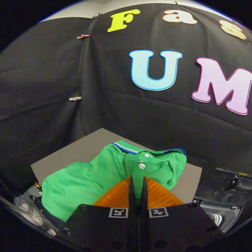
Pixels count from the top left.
Give me the direct distance from the flat grey board at (80, 150) to the spot at (135, 85). A rough figure will do. About 62 cm
Could you estimate how far the flat grey board at (80, 150) is from the camera? A rough figure will do. About 33 cm
I'm trying to figure out how much farther back the spot at (197, 117) is than the spot at (217, 94). Any idea? A rough figure will do. About 14 cm
Estimate the distance from the camera to the spot at (135, 85). A rough figure will do. About 75 cm
Okay, the spot at (125, 99) versus the spot at (184, 100): which one's closer to the camera? The spot at (184, 100)
Let me know the depth of the spot at (149, 134). A rough figure will do. About 85 cm
So how far away from us is the spot at (70, 93) in this picture? A rough figure will do. About 90 cm
Distance between the spot at (125, 99) and the spot at (70, 93) please
A rough figure will do. About 52 cm
